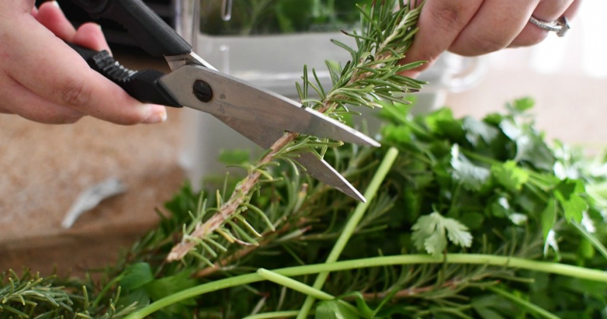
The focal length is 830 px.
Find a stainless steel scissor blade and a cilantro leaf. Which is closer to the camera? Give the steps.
Stainless steel scissor blade: at (254, 104), depth ≈ 34.2 cm
Cilantro leaf: at (438, 233), depth ≈ 40.8 cm
Comparison: 34.2 < 40.8
Closer to the camera: stainless steel scissor blade
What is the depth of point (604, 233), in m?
0.47
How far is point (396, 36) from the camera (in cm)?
36.5
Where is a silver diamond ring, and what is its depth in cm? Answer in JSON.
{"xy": [553, 25], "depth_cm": 38.0}
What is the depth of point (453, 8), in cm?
35.7
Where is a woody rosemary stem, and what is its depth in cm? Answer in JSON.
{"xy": [232, 200], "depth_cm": 35.5}
